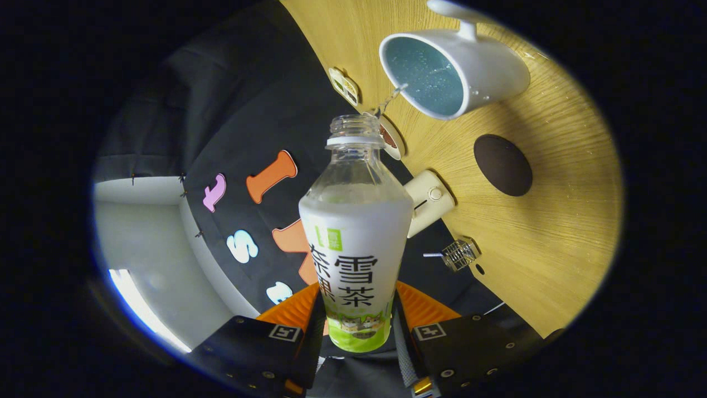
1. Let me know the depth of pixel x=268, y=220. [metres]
0.769 metres
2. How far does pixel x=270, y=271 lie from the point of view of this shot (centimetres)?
79.2 centimetres
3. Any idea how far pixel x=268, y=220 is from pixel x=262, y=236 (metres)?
0.103 metres
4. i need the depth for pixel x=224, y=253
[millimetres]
859 millimetres
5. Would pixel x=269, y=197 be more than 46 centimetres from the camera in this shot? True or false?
true
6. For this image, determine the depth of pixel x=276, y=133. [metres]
0.743 metres
